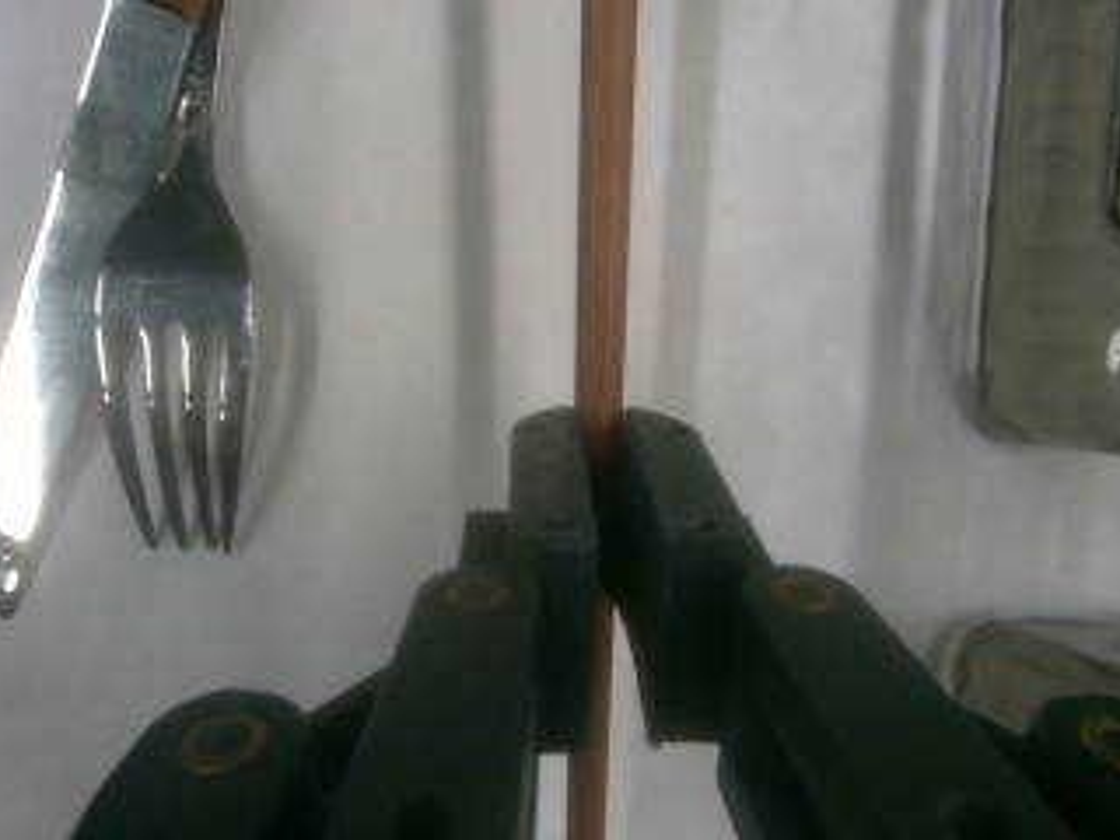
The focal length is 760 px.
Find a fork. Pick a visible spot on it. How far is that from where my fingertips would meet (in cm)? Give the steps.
Where the fingertips would meet: pixel (591, 465), depth ≈ 11.2 cm
Fork: pixel (173, 271), depth ≈ 12.2 cm
Ahead = object depth - fingertip depth = 12.2 - 11.2 = 1.0 cm
Right of the fingertips ≈ -6.7 cm
Down from the fingertips ≈ -3.1 cm
Straight-line distance = sqrt(ahead^2 + right^2 + down^2) = sqrt(1.0^2 + (-6.7)^2 + (-3.1)^2) = 7.4 cm
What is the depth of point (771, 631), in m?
0.062
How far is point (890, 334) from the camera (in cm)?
15.6
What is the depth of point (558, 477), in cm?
8.4
